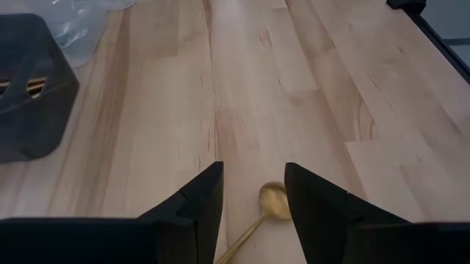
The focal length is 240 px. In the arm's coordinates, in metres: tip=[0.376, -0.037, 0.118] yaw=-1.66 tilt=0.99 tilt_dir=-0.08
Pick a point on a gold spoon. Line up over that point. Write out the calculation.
Gold spoon: at (273, 195)
Going straight down, the gripper lands at: (250, 240)
Gap right in the image ≈ 0.023 m
Gap up in the image ≈ 0.037 m
Image right, in the arm's axes = (cos(yaw), sin(yaw)) = (cos(-1.66), sin(-1.66)) = (-0.089, -0.996)
Image up, in the arm's axes = (-sin(yaw), cos(yaw)) = (0.996, -0.089)
Move = gap right × image right + gap up × image up = 0.023 × (-0.089, -0.996) + 0.037 × (0.996, -0.089) = (0.035, -0.026) m
Target = tip + move = (0.376, -0.037) + (0.035, -0.026) = (0.411, -0.063) m
Distance to move = √(0.035² + (-0.026)²) = 0.044 m
Already lined up (within 0.02 m)? 0.044 ≥ 0.02, so no
